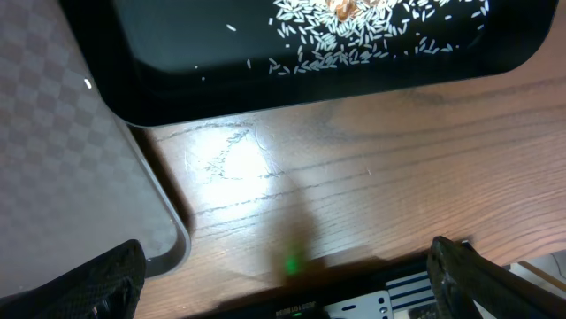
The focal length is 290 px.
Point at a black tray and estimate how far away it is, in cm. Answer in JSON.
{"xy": [177, 80], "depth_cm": 20.4}
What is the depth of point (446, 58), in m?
0.209
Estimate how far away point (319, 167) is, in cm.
25.1
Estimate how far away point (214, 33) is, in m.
0.192
